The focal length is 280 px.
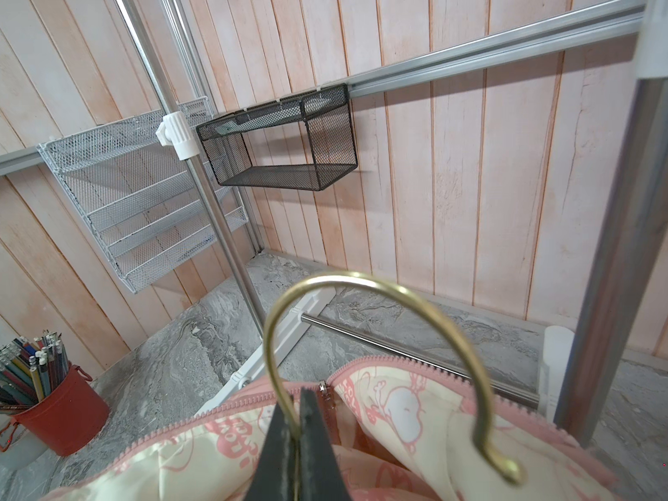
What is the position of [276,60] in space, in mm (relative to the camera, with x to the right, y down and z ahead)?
(-123, -368, 565)

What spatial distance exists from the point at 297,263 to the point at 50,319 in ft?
1.877

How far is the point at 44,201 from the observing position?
19.52 inches

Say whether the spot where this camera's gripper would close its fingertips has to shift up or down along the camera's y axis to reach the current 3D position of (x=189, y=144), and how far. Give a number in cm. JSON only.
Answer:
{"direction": "up", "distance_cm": 17.4}

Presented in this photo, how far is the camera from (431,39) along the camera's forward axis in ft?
1.336

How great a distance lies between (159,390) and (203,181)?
40.2cm

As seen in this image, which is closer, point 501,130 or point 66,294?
point 501,130

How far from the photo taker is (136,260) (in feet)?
1.877

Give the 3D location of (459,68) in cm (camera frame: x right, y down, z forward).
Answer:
(14.9, -20.7, 36.0)

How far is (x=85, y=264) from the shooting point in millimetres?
567

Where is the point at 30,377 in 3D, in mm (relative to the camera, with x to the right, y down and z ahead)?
(-478, 187, 383)

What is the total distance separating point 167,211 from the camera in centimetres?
61.0

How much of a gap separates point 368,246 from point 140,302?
0.589m

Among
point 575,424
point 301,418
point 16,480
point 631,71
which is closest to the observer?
point 301,418

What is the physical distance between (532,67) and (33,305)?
933 millimetres

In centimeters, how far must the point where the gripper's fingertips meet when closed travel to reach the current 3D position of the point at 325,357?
42.0

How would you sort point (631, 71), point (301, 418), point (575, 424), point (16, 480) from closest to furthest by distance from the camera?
point (301, 418) → point (575, 424) → point (631, 71) → point (16, 480)

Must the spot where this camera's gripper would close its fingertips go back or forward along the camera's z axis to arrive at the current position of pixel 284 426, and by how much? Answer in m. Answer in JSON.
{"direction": "back", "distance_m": 0.020}

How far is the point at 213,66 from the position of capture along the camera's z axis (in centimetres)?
67.2

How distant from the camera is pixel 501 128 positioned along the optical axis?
0.417m

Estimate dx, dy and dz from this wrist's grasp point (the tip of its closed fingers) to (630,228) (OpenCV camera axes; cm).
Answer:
(15.7, -6.0, 6.4)

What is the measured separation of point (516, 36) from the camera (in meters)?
0.337

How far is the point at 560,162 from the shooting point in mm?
399

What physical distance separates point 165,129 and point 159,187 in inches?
12.12

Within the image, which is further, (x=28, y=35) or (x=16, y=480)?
(x=28, y=35)

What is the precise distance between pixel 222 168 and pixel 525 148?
1.916 ft

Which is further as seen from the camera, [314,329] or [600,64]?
[314,329]
